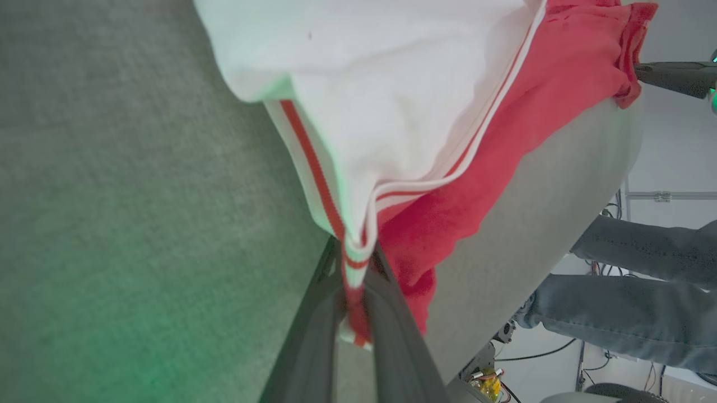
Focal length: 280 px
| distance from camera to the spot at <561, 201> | 22.0 cm |
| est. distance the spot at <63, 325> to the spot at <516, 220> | 22.8 cm |
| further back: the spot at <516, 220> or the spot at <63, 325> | the spot at <516, 220> |
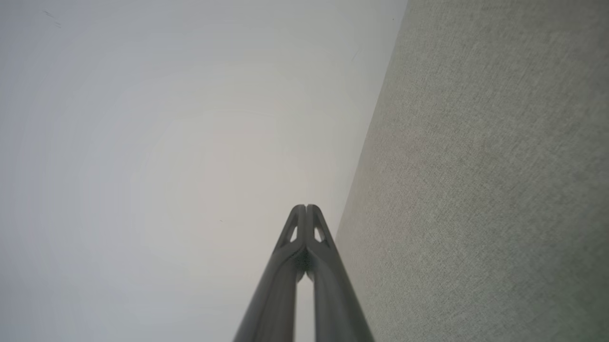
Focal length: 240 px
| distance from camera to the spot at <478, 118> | 15.8 cm |
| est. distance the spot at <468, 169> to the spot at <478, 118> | 3.6 cm |
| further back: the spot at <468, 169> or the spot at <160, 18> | the spot at <160, 18> |
